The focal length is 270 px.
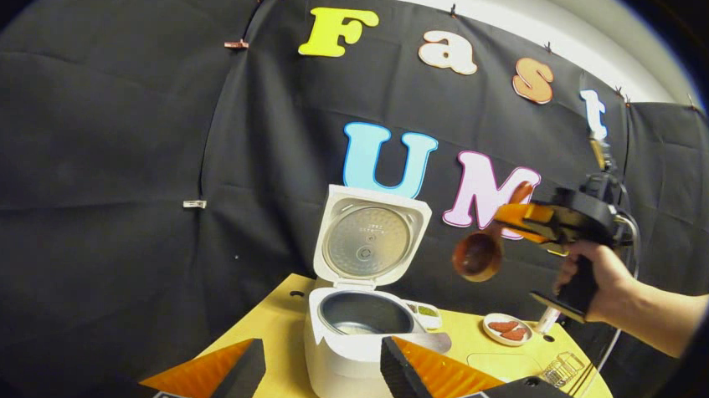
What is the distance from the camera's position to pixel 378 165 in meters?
0.925

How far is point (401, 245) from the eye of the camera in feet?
1.976

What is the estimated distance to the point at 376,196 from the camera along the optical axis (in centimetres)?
53.5

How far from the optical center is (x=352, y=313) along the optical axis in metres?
0.586

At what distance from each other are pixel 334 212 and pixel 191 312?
0.878m

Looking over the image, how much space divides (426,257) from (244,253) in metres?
0.708

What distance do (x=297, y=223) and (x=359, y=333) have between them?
1.729ft

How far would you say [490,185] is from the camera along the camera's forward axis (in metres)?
0.897

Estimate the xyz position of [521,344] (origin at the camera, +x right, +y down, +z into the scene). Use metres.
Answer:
(0.577, 0.516, 0.629)

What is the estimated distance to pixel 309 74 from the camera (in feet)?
2.924

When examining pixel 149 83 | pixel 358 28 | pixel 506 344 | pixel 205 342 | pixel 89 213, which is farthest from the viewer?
pixel 205 342

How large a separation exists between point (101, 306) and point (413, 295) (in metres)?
1.084

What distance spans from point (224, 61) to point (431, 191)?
37.62 inches

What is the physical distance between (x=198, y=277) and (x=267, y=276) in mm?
296

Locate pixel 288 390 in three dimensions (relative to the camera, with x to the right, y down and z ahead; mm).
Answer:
(-111, 405, 367)

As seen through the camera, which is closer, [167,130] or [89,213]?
[89,213]

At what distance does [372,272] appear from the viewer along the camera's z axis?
0.620 m

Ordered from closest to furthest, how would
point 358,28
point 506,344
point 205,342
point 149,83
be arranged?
point 149,83
point 506,344
point 358,28
point 205,342

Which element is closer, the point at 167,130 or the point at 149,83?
the point at 149,83

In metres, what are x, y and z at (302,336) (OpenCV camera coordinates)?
(-0.120, 0.384, 0.568)

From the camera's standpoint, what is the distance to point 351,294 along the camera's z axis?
0.582m

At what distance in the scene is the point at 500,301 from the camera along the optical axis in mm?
856

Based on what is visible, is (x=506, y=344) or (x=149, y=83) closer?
(x=149, y=83)
